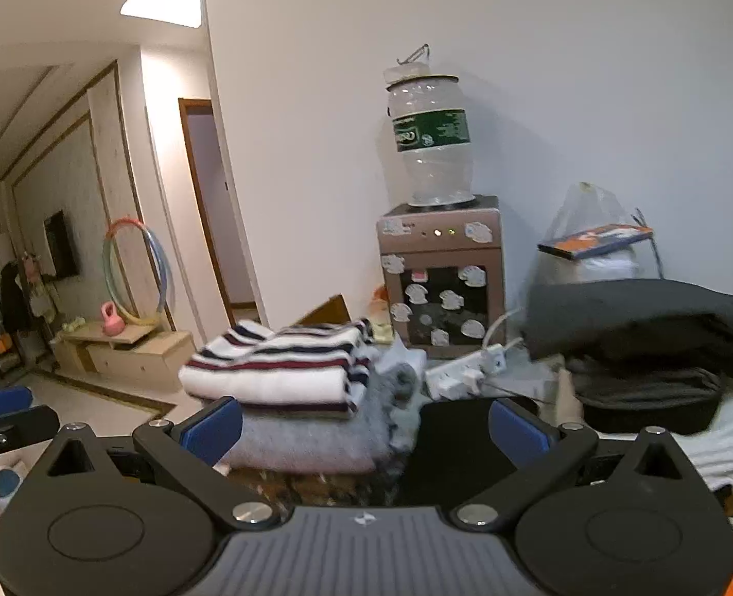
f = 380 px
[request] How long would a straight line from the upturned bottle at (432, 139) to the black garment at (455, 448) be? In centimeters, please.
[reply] 59.8 cm
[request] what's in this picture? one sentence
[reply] A home interior with piles of folded fabric, a water dispenser against a white wall, and a hula hoop in the room off to the left, seen past a black gripper.
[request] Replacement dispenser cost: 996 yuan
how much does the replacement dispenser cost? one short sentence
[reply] The replacement dispenser costs 996 yuan.
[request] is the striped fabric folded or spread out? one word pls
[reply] Folded
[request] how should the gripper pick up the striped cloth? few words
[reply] Grip gently, keep it level and folded
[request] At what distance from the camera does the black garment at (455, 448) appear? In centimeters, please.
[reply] 47.6 cm
